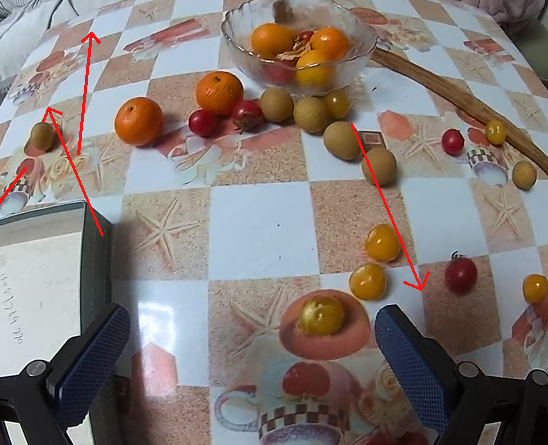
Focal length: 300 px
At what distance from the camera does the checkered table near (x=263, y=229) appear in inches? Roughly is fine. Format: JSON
{"value_in": 7}
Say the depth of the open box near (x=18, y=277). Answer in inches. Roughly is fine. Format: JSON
{"value_in": 6}
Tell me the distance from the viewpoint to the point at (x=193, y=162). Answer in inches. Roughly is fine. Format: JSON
{"value_in": 8}
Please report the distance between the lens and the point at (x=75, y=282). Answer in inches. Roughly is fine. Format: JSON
{"value_in": 7}
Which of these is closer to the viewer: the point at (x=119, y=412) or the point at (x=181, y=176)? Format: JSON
{"value": "point at (x=119, y=412)"}
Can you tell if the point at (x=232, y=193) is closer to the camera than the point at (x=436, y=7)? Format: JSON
{"value": true}
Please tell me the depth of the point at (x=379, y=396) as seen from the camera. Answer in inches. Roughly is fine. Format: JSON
{"value_in": 6}
